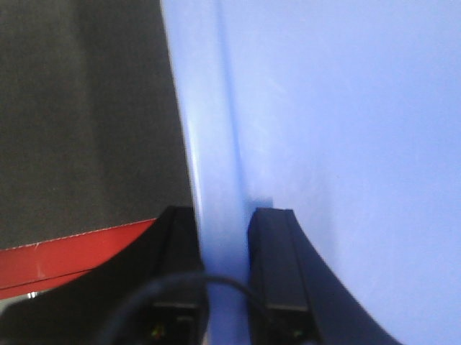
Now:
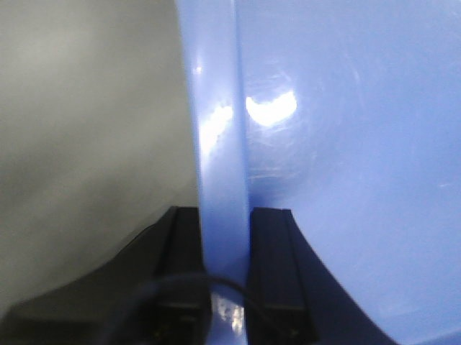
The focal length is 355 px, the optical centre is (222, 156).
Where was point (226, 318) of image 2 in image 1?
moved
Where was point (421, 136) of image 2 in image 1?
out of view
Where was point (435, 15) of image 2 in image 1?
out of view
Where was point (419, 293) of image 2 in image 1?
out of view
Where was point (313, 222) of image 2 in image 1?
[369, 231]
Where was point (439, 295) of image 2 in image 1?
out of view
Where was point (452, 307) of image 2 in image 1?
out of view
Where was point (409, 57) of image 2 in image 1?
out of view
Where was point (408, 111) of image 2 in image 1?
out of view
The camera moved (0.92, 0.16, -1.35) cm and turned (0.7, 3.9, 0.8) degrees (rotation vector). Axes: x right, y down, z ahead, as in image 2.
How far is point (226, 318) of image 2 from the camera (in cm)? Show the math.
Same point in image 1: it moved, so can't triangulate
Depth by eye ≈ 9.5 cm
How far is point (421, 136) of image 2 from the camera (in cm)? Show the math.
Same point in image 1: out of view, so can't triangulate
Depth by eye ≈ 16.4 cm
